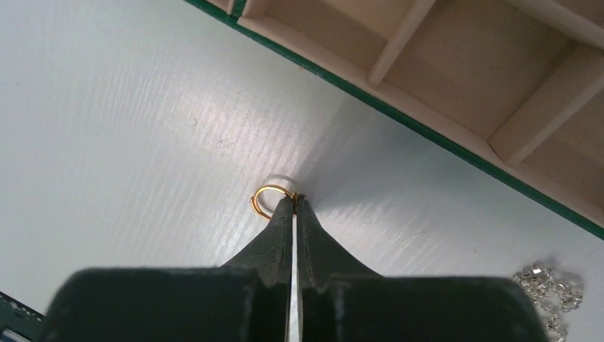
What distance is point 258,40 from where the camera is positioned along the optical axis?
99 millimetres

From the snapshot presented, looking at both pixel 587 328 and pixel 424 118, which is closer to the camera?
pixel 424 118

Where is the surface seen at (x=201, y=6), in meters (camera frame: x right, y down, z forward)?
(-0.031, -0.051, 0.099)

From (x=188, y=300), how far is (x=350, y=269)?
0.051 metres

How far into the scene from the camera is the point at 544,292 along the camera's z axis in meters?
0.144

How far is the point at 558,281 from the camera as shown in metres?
0.140

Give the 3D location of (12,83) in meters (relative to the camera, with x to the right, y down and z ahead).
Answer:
(-0.144, -0.043, 0.159)

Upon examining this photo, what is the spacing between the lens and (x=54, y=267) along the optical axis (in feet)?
0.737

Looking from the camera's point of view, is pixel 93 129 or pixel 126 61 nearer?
pixel 126 61

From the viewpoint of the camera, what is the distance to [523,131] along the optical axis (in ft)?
0.335

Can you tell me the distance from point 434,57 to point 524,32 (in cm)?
2.6

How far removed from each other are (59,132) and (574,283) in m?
0.253

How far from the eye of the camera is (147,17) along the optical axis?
12.7 cm

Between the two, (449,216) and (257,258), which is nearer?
(257,258)

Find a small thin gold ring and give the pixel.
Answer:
(266, 197)

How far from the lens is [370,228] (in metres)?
0.150

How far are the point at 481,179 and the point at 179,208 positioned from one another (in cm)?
14.2

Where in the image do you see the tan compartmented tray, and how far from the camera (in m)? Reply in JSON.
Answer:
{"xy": [446, 122], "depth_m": 0.110}

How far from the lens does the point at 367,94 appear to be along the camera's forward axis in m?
0.099
